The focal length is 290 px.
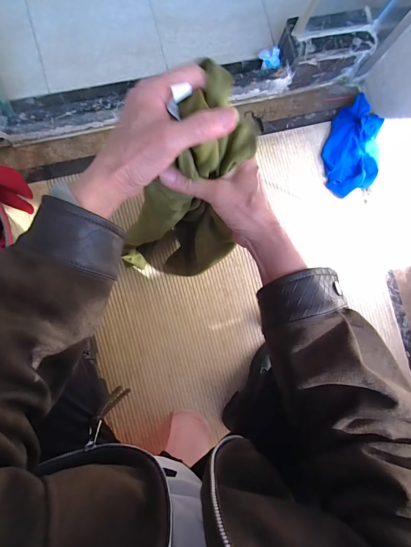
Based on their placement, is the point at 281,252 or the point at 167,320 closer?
the point at 281,252

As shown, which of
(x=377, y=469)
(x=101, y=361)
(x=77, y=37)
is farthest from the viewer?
(x=77, y=37)

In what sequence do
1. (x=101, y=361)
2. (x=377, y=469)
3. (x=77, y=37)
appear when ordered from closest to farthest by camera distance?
1. (x=377, y=469)
2. (x=101, y=361)
3. (x=77, y=37)

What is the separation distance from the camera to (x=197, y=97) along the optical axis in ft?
0.751

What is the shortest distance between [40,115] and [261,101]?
0.550 metres

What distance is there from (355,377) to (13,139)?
801mm

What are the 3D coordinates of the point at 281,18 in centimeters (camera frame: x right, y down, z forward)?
(20.8, -70.3, 79.6)

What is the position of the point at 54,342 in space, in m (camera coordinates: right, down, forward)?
(-0.116, 0.053, 0.222)

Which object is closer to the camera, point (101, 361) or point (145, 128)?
point (145, 128)

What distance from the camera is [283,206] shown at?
2.401 feet

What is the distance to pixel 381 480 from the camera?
199mm

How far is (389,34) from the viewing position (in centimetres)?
68.1

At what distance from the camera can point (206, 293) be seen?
27.10 inches

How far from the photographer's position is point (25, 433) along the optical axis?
22.2 centimetres

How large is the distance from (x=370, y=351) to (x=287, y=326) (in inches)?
2.98

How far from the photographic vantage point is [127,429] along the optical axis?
66.8cm

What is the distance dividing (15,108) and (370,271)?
0.952 meters

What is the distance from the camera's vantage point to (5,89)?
672mm

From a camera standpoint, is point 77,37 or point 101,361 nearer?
point 101,361

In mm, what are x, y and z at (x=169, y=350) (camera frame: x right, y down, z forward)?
(-86, 182, 683)

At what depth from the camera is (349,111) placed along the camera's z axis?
2.466 ft

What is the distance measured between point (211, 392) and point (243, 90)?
0.752 metres

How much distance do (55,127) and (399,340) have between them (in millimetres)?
963
